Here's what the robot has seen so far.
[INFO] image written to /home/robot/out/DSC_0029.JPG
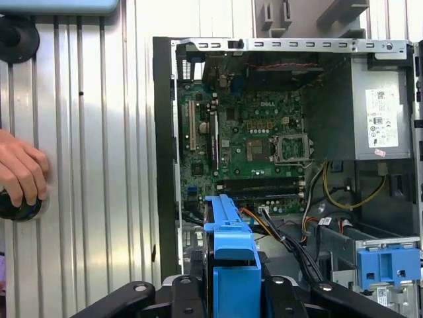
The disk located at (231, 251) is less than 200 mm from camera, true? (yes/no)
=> yes
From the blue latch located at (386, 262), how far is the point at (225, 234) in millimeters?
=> 320 mm
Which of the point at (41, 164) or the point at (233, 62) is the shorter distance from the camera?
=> the point at (233, 62)
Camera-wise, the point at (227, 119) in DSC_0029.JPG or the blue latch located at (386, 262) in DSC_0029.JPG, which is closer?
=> the blue latch located at (386, 262) in DSC_0029.JPG
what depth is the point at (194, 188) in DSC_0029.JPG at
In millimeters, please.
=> 457 mm
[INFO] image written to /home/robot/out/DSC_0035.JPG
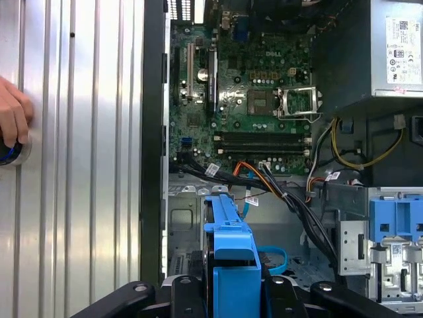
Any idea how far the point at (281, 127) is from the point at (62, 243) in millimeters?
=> 406 mm
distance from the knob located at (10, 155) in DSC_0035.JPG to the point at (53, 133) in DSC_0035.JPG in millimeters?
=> 69 mm
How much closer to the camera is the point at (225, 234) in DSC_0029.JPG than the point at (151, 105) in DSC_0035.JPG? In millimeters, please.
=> 138 mm
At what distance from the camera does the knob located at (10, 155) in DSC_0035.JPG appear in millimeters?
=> 395 mm
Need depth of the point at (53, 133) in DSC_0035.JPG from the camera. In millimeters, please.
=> 427 mm
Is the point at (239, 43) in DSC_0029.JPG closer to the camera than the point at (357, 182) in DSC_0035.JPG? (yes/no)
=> yes
